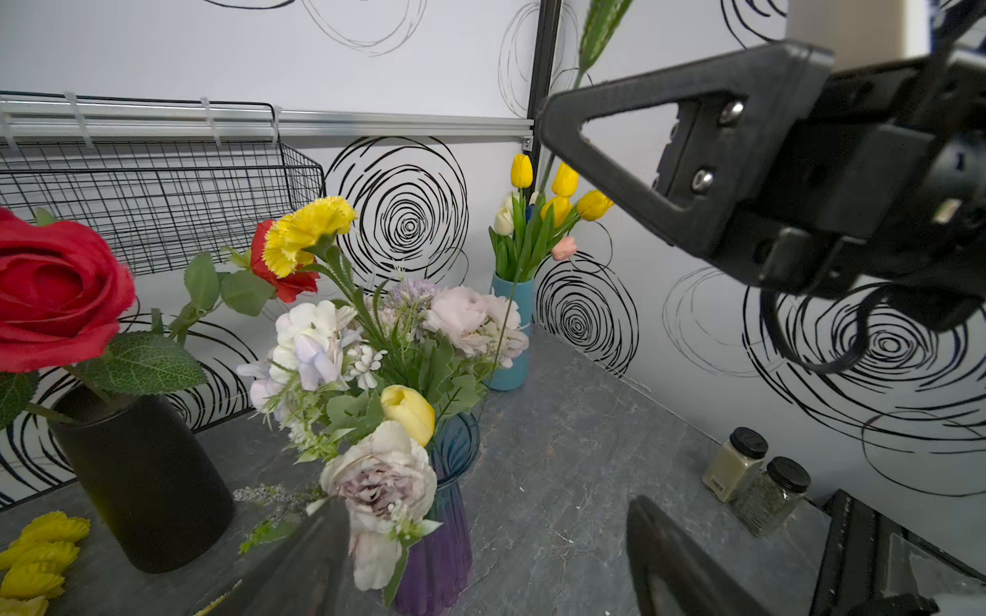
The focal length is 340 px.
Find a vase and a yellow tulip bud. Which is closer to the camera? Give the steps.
Vase: at (155, 488), depth ≈ 34.6 cm
Yellow tulip bud: at (409, 409), depth ≈ 21.4 cm
Depths: 21.4 < 34.6
Closer: yellow tulip bud
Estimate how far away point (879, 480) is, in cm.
50.9
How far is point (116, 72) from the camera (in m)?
0.372
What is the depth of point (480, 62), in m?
0.652
